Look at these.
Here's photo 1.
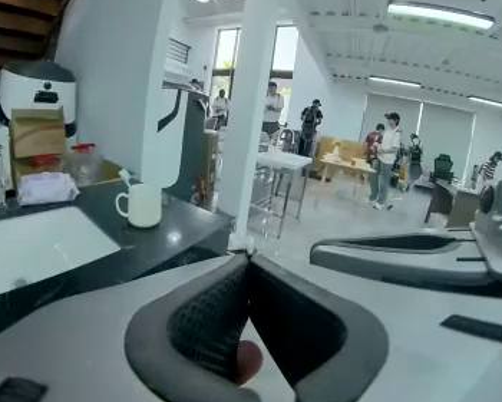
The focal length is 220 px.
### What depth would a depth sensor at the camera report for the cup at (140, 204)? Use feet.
1.7 ft

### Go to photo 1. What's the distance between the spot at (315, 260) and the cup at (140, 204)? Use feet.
1.6 ft

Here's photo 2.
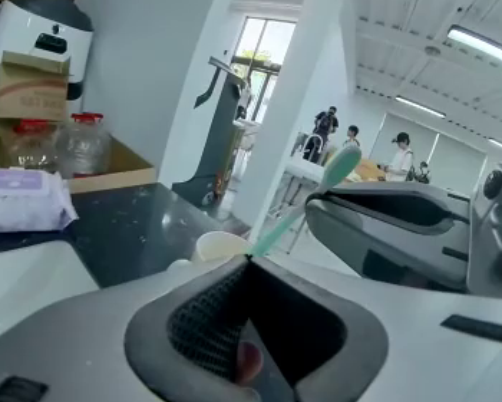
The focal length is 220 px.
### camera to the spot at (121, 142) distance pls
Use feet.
3.2 ft

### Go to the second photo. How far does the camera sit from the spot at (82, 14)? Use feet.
2.3 ft

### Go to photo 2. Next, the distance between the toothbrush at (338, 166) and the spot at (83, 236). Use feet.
1.3 ft

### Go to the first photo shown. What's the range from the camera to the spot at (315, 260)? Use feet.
0.5 ft

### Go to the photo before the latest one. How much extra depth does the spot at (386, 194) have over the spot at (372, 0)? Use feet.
5.6 ft

